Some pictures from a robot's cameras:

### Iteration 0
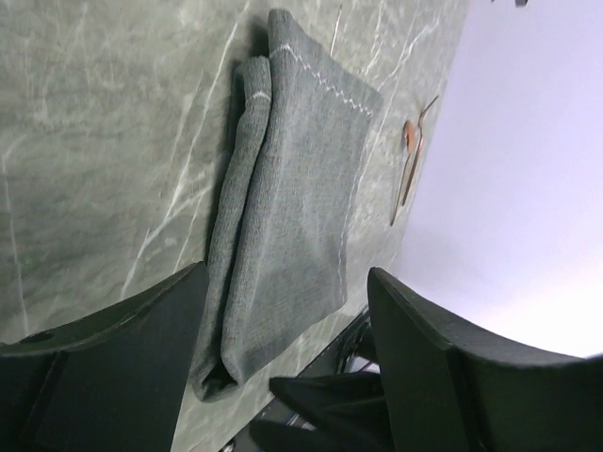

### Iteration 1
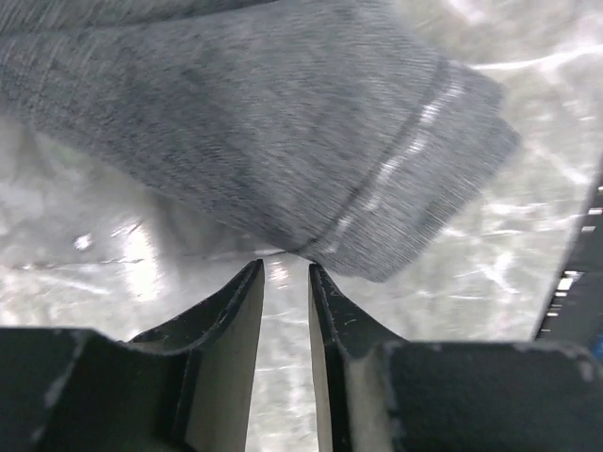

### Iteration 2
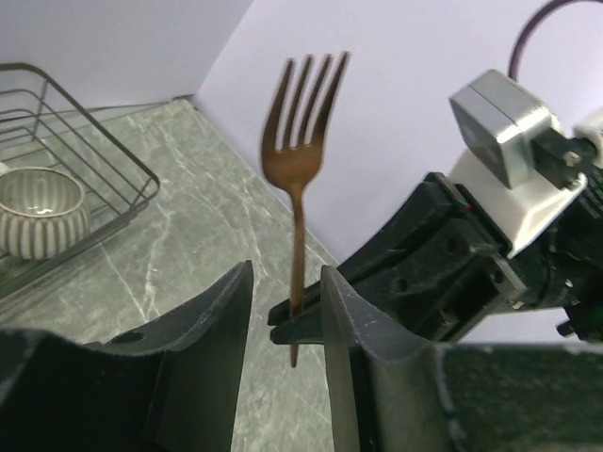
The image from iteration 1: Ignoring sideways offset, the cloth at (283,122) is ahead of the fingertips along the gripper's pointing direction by 3.7cm.
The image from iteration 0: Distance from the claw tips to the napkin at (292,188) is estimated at 15.1cm.
